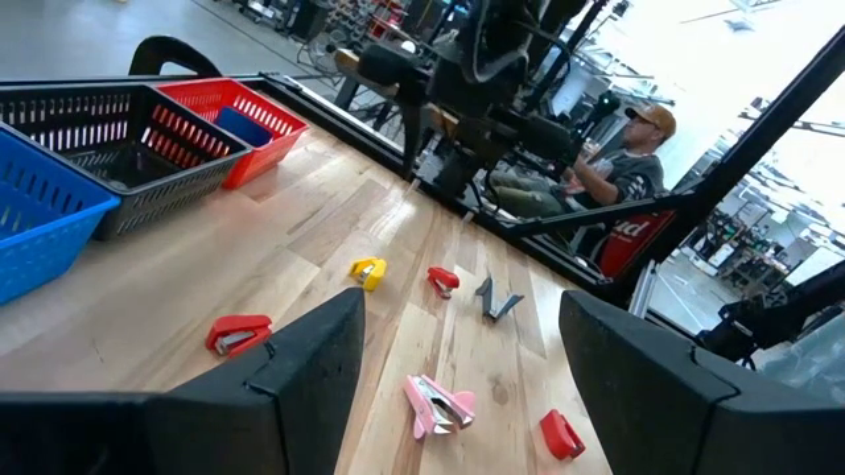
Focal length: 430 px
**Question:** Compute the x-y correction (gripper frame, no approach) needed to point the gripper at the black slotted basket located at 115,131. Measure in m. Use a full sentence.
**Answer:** The alignment correction needed for the black slotted basket located at 115,131 in the gripper's own frame is 0.278 metres left and 0.021 metres up.

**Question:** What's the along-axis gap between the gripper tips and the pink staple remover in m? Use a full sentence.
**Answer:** The approach-axis offset between the TCP and the pink staple remover is 0.158 metres.

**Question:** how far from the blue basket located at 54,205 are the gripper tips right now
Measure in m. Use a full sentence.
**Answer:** From the end effector fingertips to the blue basket located at 54,205 it is 0.273 metres.

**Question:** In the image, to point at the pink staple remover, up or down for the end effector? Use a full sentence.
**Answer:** For the fingers to point right at the pink staple remover, the wrist-cam view says move down.

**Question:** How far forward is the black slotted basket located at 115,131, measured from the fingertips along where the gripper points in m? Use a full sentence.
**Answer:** The fingertips would draw even with the black slotted basket located at 115,131 after a forward move of 0.277 metres.

